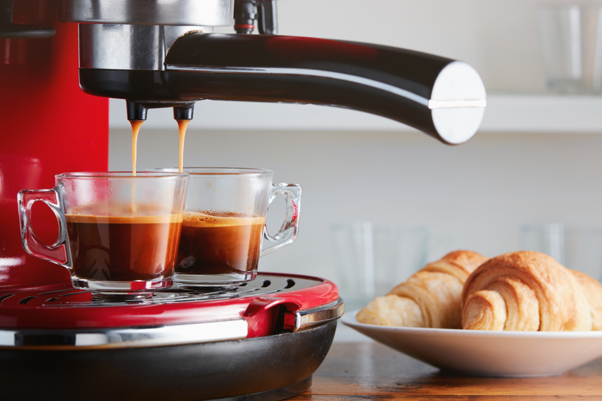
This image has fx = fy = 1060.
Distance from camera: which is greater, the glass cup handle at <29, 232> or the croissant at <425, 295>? the croissant
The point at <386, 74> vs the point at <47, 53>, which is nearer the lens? the point at <386, 74>
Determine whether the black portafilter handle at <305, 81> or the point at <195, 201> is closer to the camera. the black portafilter handle at <305, 81>
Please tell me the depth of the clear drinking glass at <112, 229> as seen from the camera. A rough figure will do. 505mm
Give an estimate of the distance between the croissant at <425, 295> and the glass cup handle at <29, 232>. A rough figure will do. 254mm
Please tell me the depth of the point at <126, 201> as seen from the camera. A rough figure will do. 504mm
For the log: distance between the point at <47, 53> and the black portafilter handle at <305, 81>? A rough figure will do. 167mm
